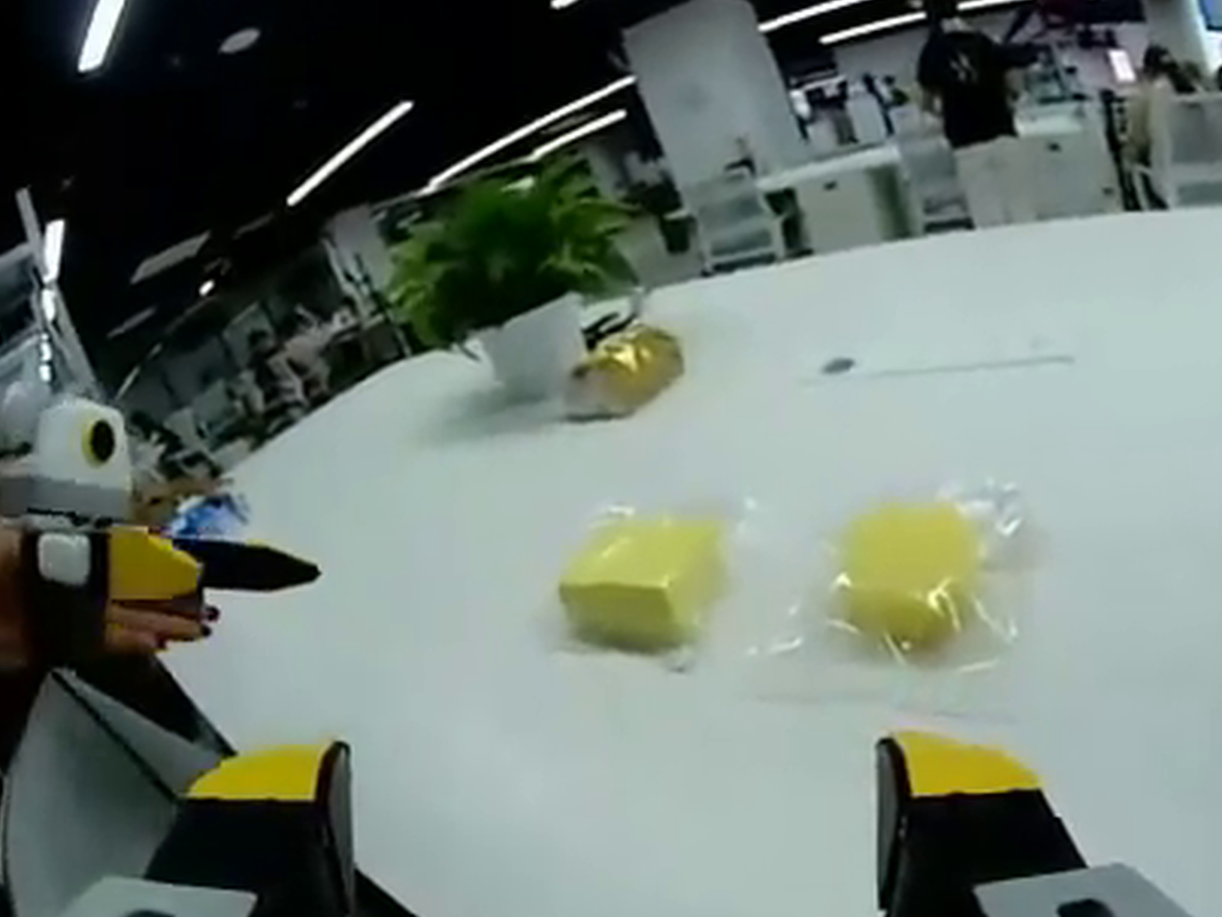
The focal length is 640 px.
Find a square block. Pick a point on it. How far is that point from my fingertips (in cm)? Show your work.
Where the fingertips would meet: at (664, 729), depth ≈ 12.8 cm
Square block: at (639, 573), depth ≈ 37.2 cm
Ahead = object depth − fingertip depth = 37.2 − 12.8 = 24.4 cm
Right of the fingertips ≈ 0.5 cm
Down from the fingertips ≈ 0.6 cm
Total distance = √(ahead² + right² + down²) = √(24.4² + 0.5² + 0.6²) = 24.4 cm
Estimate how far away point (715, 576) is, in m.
0.394
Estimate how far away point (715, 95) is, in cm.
468.2
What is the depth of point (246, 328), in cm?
511.0
